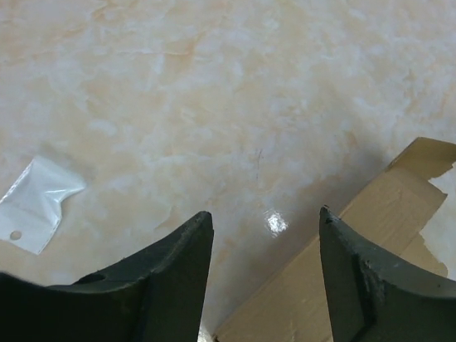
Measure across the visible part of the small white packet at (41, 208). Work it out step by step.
Physical span ≈ 4.9 cm
Opposite edges: (10, 188), (59, 221)
Apparent span = √((59 - 10)² + (221 - 188)²) = 59 px
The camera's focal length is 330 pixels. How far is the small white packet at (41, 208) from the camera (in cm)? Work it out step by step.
Distance from the camera = focal length · physical span / apparent span = 330 · 4.9 / 59 = 27.4 cm
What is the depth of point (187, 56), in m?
0.346
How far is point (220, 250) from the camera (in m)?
0.295
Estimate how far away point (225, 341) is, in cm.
19.1
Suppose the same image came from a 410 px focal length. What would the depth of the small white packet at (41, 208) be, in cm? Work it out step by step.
Distance from the camera = focal length · physical span / apparent span = 410 · 4.9 / 59 = 34.1 cm
